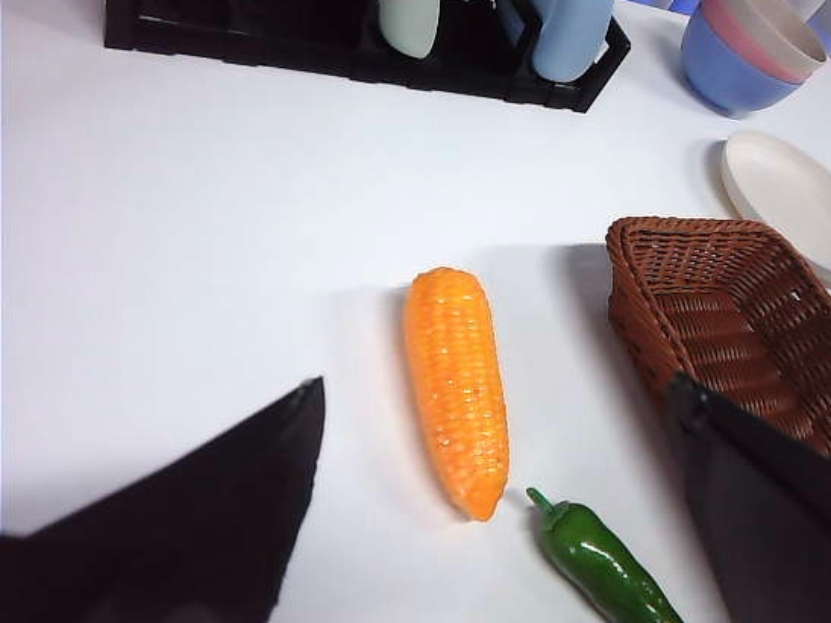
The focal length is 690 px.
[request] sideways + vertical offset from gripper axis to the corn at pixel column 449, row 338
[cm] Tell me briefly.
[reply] It's 2.5 cm left and 9.2 cm down.
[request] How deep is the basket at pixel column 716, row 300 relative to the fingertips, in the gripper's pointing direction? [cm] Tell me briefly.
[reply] 37.2 cm from the fingertips.
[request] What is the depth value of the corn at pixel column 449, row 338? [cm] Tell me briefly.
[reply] The depth is 35.7 cm.
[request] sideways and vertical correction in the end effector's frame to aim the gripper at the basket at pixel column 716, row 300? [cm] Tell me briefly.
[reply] Move the gripper 16.9 cm right and 14.4 cm down.
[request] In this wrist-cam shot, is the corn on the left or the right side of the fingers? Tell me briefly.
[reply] Left, no doubt.
